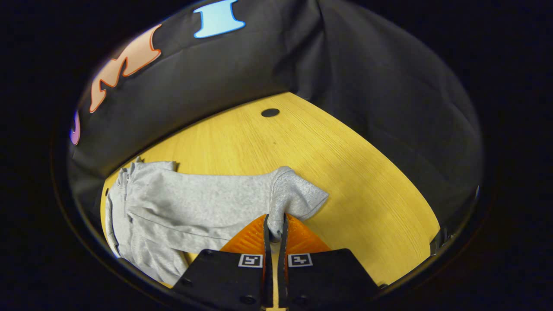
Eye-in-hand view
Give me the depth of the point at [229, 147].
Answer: roughly 31.0 cm
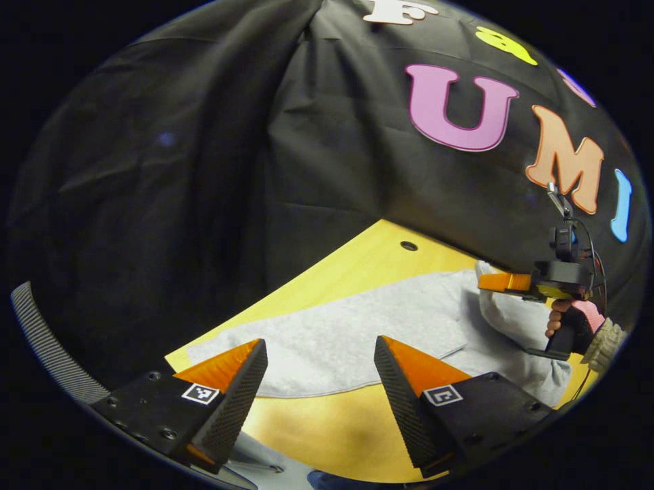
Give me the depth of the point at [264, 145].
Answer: roughly 63.0 cm
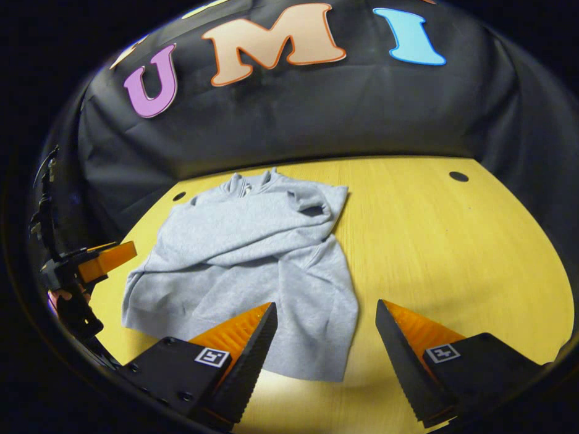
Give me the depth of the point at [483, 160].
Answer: roughly 39.9 cm
